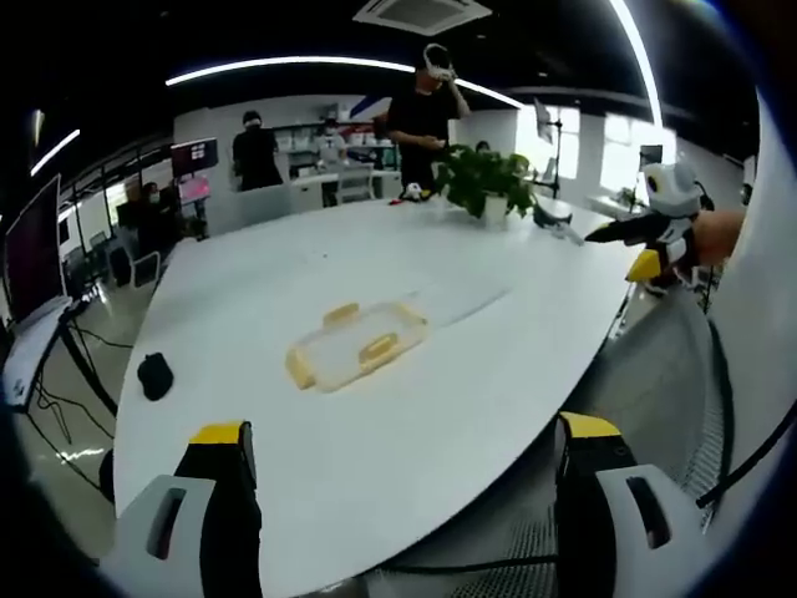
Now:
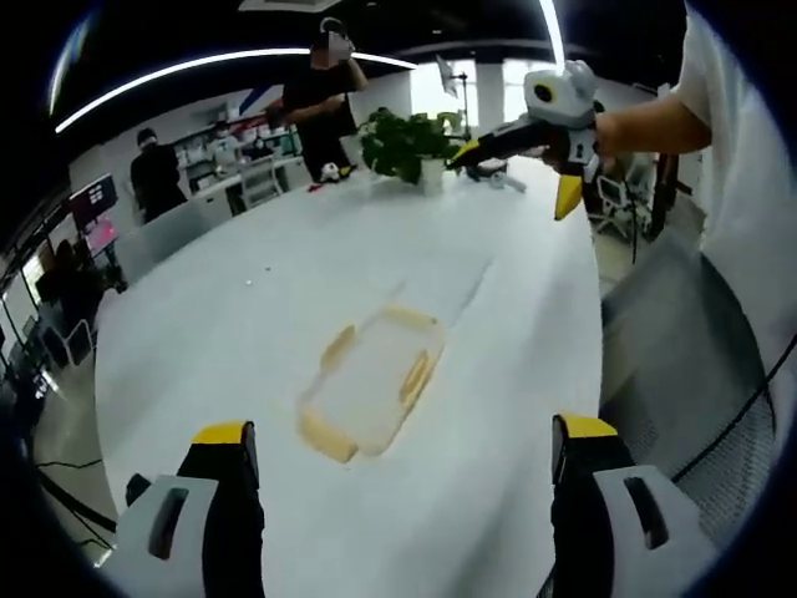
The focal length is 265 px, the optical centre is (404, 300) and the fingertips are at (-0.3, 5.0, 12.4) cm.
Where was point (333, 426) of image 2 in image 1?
[306, 365]
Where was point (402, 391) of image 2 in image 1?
[362, 354]
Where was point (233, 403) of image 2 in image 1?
[247, 334]
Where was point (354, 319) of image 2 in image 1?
[361, 301]
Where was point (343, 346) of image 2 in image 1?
[344, 317]
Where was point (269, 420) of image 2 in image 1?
[268, 350]
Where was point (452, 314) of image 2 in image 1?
[442, 322]
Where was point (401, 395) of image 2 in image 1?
[360, 357]
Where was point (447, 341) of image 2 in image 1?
[426, 339]
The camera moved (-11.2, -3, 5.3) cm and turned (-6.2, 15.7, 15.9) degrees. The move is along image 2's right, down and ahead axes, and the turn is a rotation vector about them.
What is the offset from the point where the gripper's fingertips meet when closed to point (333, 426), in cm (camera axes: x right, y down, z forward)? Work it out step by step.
Match in image 1: (306, 365)
Lens distortion: large, but it mostly cancels out here
Corrected for the turn = (306, 365) rotated by (6.2, -15.7, -15.9) degrees = (239, 380)
Disparity in x = 239 − 333 = -94 px
Pixels from centre = 239 − 404 = -165 px
Depth = (focal length × move right − pixels from centre × move ahead) / disparity = (265 × (-11.2) − (-165) × 5.3) / (-94) = (-2968 − (-874.5)) / (-94) = -2093.5 / (-94) = 22.3 cm
Right of the camera ≈ -6.7 cm
Down from the camera ≈ 11.9 cm
From the fingertips = (right, down, depth) − fingertips = (-6.7, 11.9, 22.3) − (-0.3, 5.0, 12.4) = (-6.4, 6.9, 9.9) cm
Between the fingers? no
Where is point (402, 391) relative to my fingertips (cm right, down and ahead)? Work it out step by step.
Match in image 1: (362, 354)
Lens distortion: small
Corrected for the turn = (362, 354) rotated by (6.2, -15.7, -15.9) degrees = (299, 348)
Disparity in x = 299 − 402 = -103 px
Pixels from centre = 299 − 404 = -105 px
Depth = (focal length × move right − pixels from centre × move ahead) / disparity = (265 × (-11.2) − (-105) × 5.3) / (-103) = (-2968 − (-556.5)) / (-103) = -2411.5 / (-103) = 23.4 cm
Right of the camera ≈ -0.2 cm
Down from the camera ≈ 8.4 cm
From the fingertips = (right, down, depth) − fingertips = (-0.2, 8.4, 23.4) − (-0.3, 5.0, 12.4) = (0.1, 3.4, 11.0) cm
Between the fingers? no
